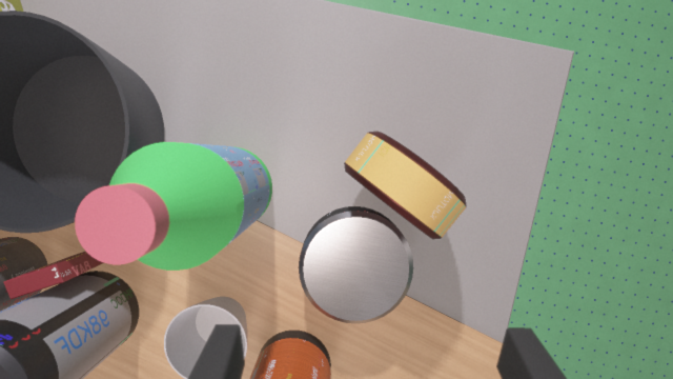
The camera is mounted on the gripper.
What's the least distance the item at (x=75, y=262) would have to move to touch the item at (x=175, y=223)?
Approx. 7 cm.
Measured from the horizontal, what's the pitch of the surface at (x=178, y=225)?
Approx. 60°.
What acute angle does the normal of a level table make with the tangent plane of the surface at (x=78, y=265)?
Approx. 0°.
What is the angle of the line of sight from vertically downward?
Approx. 5°.
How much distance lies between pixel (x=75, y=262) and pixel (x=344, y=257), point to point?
Approx. 19 cm.
